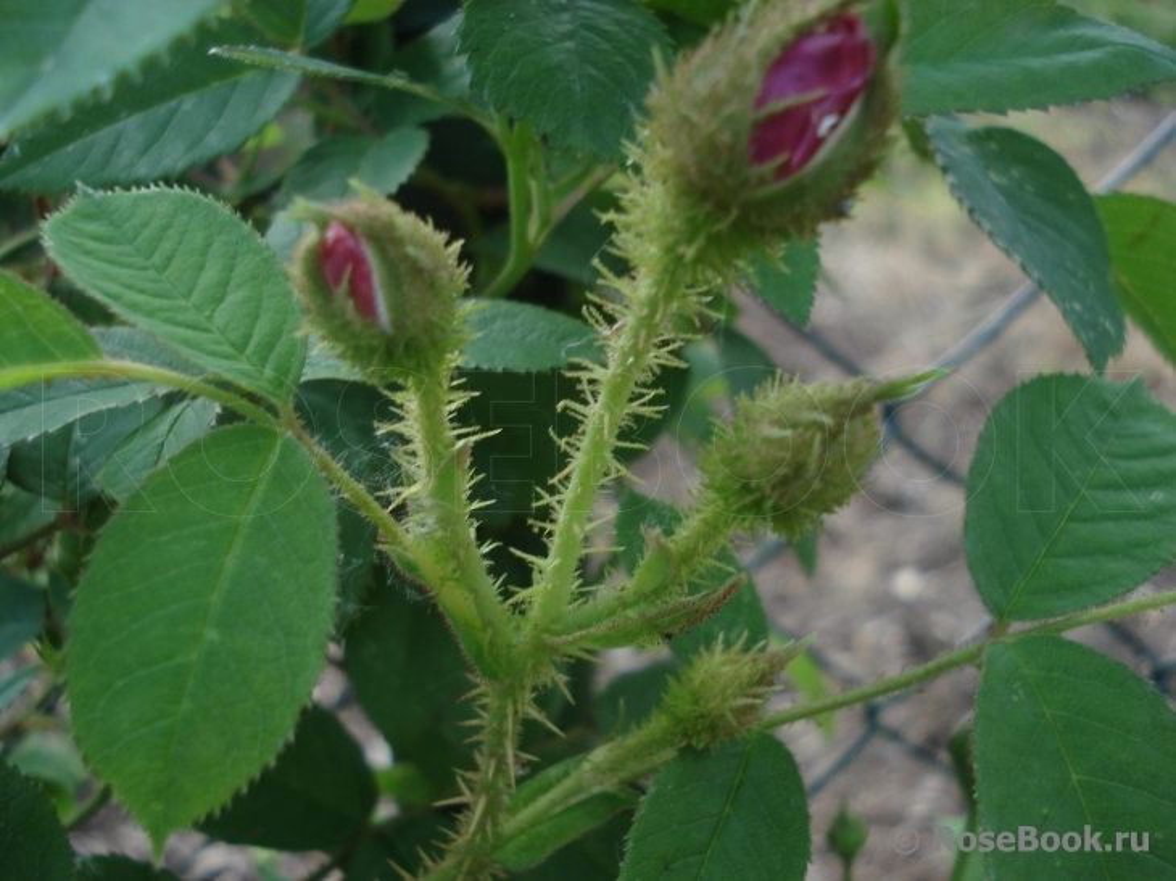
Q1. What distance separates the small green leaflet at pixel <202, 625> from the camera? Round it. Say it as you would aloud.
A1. Fifteen centimetres

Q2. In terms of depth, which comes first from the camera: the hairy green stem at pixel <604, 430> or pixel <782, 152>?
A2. Pixel <782, 152>

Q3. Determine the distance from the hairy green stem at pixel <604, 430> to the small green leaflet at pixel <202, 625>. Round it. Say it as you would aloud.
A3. Five centimetres

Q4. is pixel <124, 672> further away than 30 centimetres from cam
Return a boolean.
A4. False

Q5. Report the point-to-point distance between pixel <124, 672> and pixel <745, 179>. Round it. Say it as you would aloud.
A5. Eight centimetres

